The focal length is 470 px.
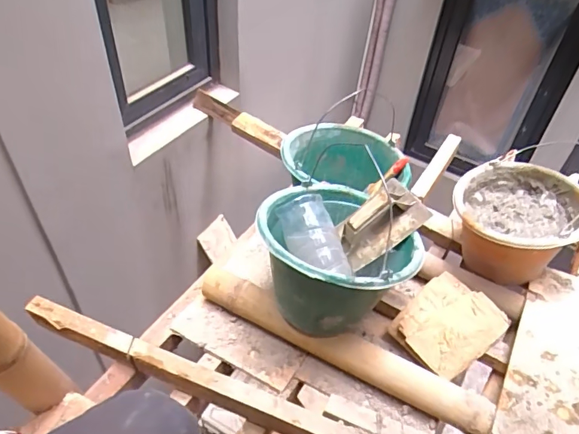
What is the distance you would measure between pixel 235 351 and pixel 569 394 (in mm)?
559

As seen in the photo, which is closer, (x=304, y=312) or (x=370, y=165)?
(x=304, y=312)

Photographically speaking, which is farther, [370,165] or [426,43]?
[426,43]

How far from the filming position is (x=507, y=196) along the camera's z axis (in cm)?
93.0

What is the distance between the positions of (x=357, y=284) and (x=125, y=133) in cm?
84.0

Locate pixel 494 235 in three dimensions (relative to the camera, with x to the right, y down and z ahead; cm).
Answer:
(37.2, 3.5, 83.1)

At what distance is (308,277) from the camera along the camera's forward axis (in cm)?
66.6

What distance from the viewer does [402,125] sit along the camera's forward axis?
249.5cm

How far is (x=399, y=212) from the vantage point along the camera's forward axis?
81.4cm

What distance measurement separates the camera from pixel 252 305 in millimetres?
858

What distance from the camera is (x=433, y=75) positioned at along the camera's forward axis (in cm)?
227.3

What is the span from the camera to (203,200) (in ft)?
5.566

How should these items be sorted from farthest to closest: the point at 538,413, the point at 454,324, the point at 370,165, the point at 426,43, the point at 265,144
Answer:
the point at 426,43
the point at 265,144
the point at 370,165
the point at 454,324
the point at 538,413

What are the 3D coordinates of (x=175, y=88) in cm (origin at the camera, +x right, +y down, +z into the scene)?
(-32.9, -37.2, 140.7)

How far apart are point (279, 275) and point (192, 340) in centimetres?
24.6

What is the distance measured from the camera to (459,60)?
250.8cm

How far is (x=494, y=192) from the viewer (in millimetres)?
938

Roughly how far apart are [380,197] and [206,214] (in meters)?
1.051

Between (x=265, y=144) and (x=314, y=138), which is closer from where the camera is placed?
(x=314, y=138)

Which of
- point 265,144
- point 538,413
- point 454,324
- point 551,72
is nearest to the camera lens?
point 538,413

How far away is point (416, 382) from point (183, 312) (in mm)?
442

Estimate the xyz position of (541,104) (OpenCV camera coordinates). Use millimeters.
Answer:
(1076, -474, 1980)

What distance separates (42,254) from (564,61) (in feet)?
6.443
